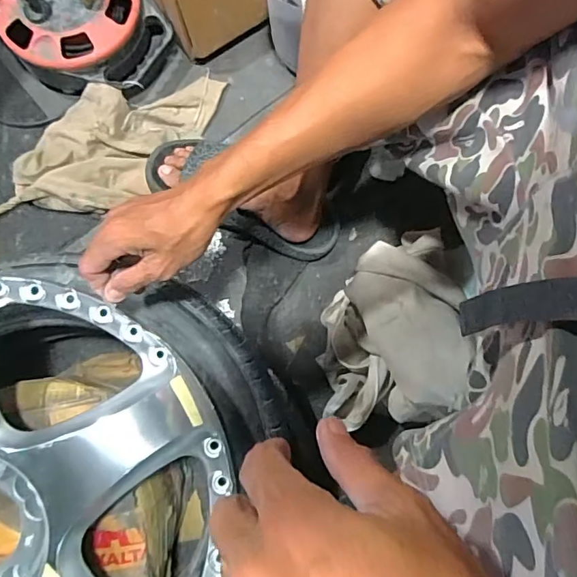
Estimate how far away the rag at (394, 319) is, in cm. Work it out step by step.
Edge pixels: (408, 232), (407, 423)
Actual size ≈ 25.0 cm
Apparent size = sqrt((408 - 407)^2 + (423 - 232)^2) = 191 px
Focal length ≈ 490 px
Depth = focal length * actual size / apparent size = 490 * 25.0 / 191 = 64.1 cm
